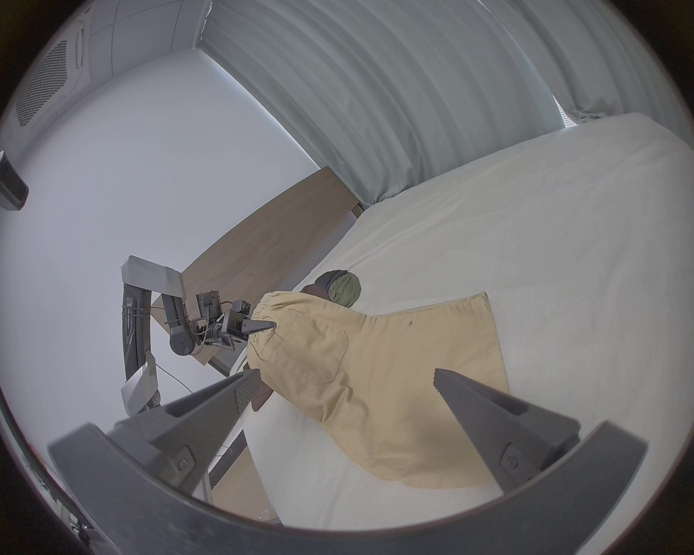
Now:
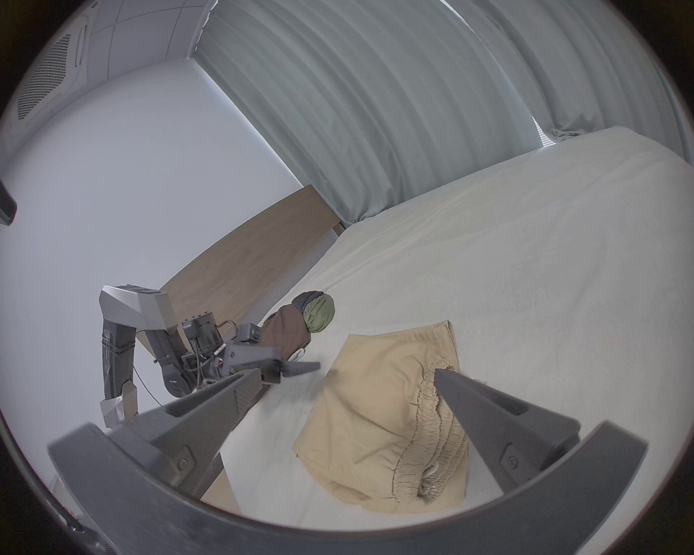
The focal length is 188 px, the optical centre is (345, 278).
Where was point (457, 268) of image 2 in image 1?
[488, 243]
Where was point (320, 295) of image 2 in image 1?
[344, 273]
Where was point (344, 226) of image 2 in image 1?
[363, 207]
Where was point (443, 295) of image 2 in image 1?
[476, 269]
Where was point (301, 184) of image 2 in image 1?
[318, 166]
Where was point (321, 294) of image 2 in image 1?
[345, 273]
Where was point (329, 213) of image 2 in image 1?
[347, 194]
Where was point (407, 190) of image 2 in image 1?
[428, 169]
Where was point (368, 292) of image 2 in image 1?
[395, 268]
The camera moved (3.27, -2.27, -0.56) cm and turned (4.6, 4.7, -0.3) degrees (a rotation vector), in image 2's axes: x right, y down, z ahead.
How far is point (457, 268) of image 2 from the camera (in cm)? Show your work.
Match in image 1: (488, 243)
Lens distortion: too large to triangulate
Depth ~ 36.6 cm
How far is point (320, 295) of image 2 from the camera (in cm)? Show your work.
Match in image 1: (344, 273)
Lens distortion: small
With the camera's turn undone = (344, 273) rotated by (-4.6, -4.7, 0.3) degrees = (329, 288)
Shift in x = 329 - 320 = 9 px, too small to triangulate
Depth ~ 66.4 cm
